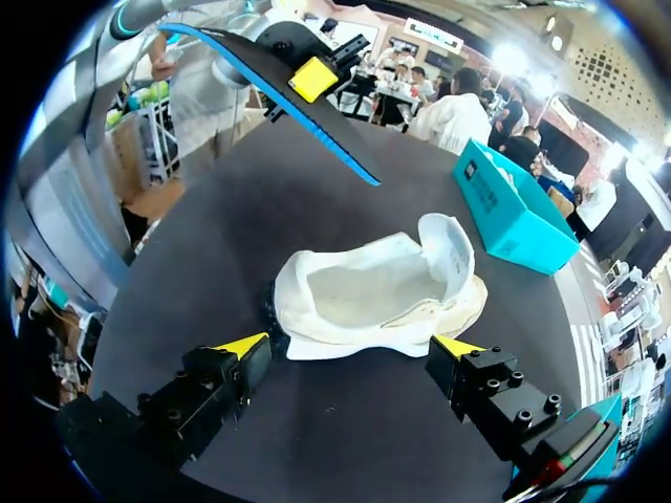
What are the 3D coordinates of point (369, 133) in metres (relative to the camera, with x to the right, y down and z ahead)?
(0.067, -0.430, 0.678)

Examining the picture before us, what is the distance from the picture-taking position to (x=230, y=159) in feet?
1.393

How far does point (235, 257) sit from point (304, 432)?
0.796 feet

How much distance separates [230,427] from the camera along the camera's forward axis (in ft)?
0.509

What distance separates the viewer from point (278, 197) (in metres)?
0.376

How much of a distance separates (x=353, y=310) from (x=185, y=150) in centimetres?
91.8

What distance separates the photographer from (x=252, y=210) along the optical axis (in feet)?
1.130

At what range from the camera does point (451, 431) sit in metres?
0.194

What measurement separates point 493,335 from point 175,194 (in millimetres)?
1980

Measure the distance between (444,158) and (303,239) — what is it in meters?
0.655

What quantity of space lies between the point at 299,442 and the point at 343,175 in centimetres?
47.9

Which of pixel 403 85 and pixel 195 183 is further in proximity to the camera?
pixel 403 85

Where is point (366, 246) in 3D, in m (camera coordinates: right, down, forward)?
(0.016, -0.011, 0.217)

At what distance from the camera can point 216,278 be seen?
0.257m

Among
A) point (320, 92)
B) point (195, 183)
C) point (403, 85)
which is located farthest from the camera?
point (403, 85)

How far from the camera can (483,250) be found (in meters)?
0.422

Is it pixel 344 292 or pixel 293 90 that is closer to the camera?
pixel 293 90

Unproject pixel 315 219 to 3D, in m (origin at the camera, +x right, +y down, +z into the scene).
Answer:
(-0.058, -0.064, 0.361)

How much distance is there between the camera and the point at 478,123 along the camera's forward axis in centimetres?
85.8

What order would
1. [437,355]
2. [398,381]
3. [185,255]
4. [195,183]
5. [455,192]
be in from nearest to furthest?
1. [437,355]
2. [398,381]
3. [185,255]
4. [195,183]
5. [455,192]

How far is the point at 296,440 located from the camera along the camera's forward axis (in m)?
0.166

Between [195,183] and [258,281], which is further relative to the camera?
[195,183]

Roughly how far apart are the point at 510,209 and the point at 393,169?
0.309 m
